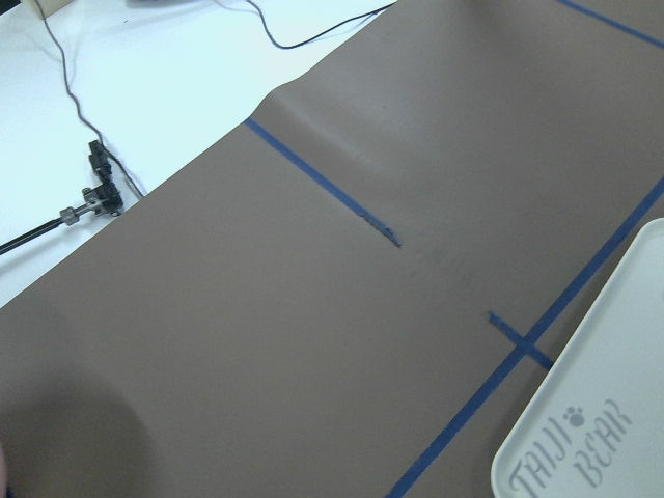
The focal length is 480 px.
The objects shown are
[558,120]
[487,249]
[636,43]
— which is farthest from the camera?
[636,43]

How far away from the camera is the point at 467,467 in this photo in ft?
1.209

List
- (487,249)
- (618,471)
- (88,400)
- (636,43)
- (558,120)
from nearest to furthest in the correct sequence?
1. (618,471)
2. (88,400)
3. (487,249)
4. (558,120)
5. (636,43)

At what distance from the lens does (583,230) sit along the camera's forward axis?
1.558 feet

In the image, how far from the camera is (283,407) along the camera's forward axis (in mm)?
408

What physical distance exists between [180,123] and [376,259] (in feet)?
1.052

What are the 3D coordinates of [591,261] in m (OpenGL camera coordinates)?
(0.238, -0.009, -0.443)

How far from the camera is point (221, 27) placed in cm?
73.7

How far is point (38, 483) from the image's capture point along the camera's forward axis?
0.378 m

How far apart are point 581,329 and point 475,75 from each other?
324mm

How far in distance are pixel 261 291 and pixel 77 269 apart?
19.1 cm

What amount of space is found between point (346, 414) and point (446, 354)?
10.2 cm

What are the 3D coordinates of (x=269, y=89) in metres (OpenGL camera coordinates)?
(-0.080, 0.205, -0.611)

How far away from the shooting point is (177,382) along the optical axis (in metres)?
0.414

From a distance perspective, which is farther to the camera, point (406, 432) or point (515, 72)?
point (515, 72)

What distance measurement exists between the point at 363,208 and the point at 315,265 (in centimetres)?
7.8

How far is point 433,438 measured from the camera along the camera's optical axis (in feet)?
1.250

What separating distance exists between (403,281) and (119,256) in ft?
0.919

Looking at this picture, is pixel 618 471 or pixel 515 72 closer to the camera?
pixel 618 471

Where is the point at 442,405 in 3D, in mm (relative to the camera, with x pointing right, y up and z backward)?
(89, -125, -393)

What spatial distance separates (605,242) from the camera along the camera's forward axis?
0.466 meters

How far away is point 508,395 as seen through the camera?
1.292 ft

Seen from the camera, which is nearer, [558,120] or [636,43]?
[558,120]
